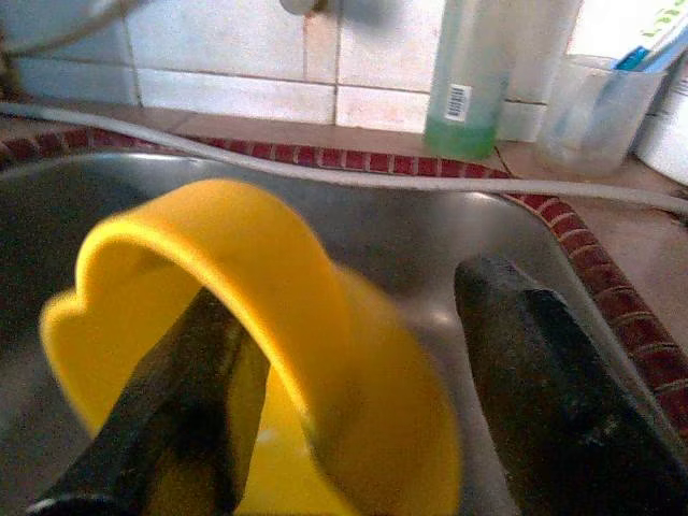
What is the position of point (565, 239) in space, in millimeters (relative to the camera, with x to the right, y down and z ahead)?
(145, -8, 276)

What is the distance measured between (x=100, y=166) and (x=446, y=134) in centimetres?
28.4

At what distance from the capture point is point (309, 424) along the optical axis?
6.6cm

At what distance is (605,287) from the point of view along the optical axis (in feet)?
0.76

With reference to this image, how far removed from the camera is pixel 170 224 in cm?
6.9

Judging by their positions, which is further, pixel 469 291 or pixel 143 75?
pixel 143 75

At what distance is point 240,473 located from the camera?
0.07 metres

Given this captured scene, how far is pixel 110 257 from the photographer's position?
0.08 meters

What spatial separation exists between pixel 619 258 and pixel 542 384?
0.23 m

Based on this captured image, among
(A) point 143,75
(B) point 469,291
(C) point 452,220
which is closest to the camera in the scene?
(B) point 469,291

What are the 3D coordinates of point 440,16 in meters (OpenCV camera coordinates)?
(0.084, -0.199, 0.363)

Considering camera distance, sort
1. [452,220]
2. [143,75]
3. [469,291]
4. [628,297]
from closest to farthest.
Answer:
[469,291]
[628,297]
[452,220]
[143,75]

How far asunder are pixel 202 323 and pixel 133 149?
1.087 ft

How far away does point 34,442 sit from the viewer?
28.2 centimetres

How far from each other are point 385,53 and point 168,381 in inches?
14.99

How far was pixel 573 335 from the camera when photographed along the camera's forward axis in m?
0.06

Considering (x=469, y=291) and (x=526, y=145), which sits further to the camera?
(x=526, y=145)

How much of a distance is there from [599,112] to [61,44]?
0.46 m

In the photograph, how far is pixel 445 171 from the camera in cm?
34.9

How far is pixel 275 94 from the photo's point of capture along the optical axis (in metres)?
0.41

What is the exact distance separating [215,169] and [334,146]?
4.03 inches

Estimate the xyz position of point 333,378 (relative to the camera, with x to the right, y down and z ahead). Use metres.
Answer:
(-0.001, 0.022, 0.075)
